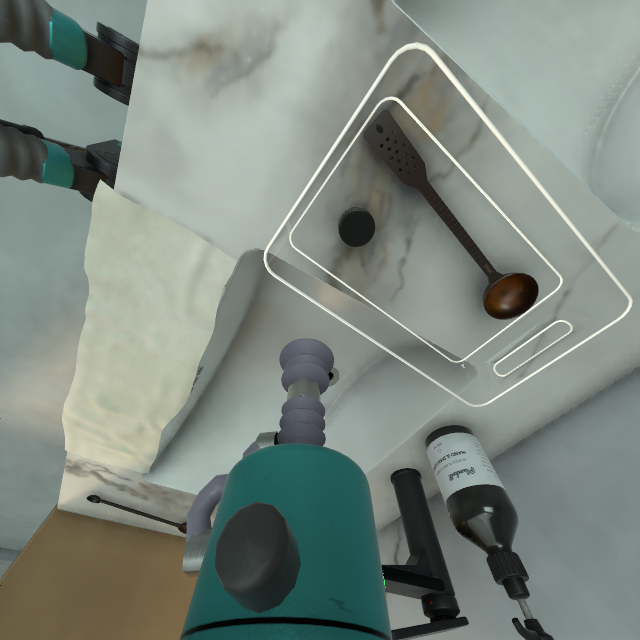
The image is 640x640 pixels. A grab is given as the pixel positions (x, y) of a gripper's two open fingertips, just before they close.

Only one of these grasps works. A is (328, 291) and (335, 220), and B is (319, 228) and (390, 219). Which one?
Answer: B

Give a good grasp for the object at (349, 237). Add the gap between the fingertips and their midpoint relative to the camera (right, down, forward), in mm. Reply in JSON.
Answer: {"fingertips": [[328, 239], [382, 207]], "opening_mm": 54, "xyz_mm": [31, -86, 243]}

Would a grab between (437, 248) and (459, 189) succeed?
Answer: Yes

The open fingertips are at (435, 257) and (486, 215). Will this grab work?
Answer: Yes

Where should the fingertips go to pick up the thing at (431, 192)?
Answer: [[435, 239], [466, 210]]

